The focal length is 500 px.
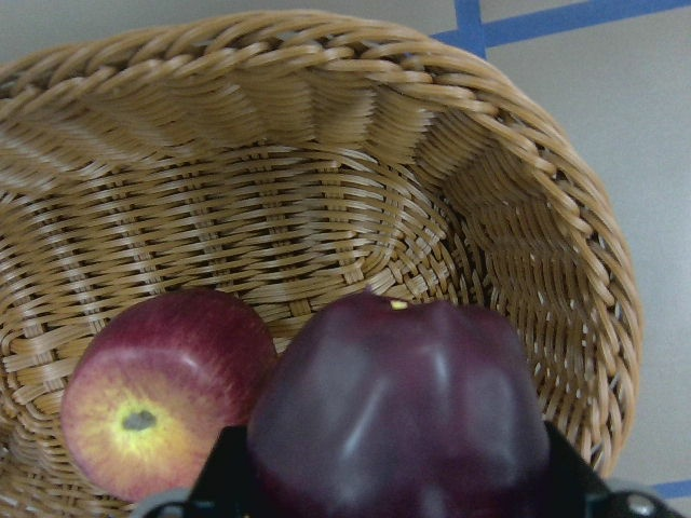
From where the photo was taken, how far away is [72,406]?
0.556 ft

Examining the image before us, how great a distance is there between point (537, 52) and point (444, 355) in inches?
5.82

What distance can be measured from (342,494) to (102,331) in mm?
110

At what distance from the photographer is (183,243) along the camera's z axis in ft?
0.729

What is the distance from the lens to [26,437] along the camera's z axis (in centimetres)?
25.4

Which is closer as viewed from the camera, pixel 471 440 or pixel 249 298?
pixel 471 440

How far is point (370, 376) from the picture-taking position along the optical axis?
0.124m

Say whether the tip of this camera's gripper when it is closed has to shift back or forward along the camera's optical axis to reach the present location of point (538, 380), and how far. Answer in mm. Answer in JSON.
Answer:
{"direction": "forward", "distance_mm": 45}

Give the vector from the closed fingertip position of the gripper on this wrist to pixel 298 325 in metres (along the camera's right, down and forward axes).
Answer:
(-0.034, -0.027, 0.069)

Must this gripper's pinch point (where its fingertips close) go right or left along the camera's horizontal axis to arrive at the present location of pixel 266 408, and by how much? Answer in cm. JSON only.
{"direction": "left", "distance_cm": 3.4}

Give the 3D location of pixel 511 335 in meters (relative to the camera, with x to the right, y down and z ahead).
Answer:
(0.048, 0.022, 0.146)

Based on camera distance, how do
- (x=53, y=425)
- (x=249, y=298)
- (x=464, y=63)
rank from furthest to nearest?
(x=53, y=425) → (x=249, y=298) → (x=464, y=63)

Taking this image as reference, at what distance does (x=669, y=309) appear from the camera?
9.17 inches

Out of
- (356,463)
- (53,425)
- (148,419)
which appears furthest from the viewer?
(53,425)

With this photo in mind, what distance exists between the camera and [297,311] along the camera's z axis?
0.227 metres

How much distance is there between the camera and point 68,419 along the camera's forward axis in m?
0.171

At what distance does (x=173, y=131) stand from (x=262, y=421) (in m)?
0.118

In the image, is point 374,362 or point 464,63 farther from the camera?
point 464,63

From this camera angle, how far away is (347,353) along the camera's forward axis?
0.128 m

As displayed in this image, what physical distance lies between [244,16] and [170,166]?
0.089m

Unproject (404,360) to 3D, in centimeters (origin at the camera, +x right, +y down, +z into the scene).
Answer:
(1.4, 2.5, 12.4)

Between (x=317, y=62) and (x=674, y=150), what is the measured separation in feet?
0.538

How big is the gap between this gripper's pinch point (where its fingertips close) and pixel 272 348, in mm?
66

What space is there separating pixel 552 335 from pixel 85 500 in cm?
24.3

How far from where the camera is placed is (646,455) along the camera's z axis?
9.97 inches

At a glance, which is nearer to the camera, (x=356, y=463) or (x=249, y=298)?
(x=356, y=463)

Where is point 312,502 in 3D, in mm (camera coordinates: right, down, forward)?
(-9, 59, 122)
